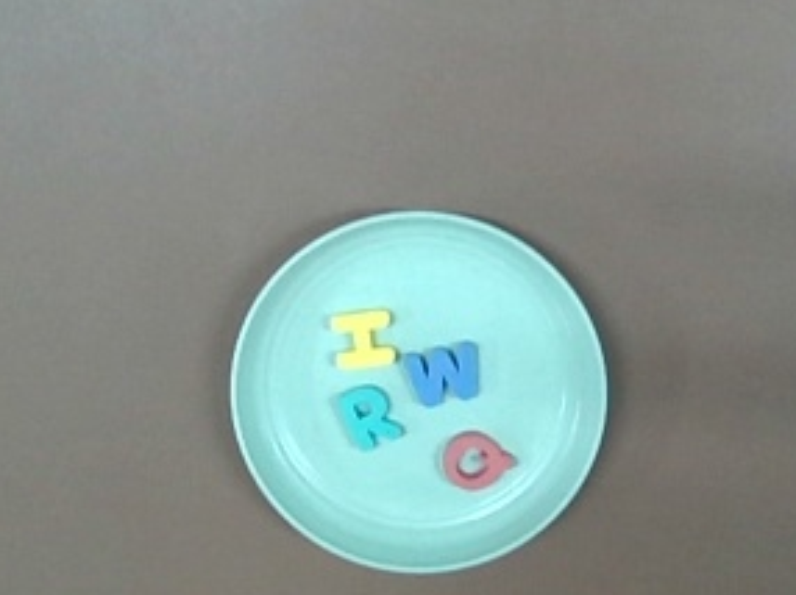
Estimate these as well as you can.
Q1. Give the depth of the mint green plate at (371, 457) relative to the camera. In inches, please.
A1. That's 23.5 in.

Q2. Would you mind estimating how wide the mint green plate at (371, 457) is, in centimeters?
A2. Close to 19.7 cm.

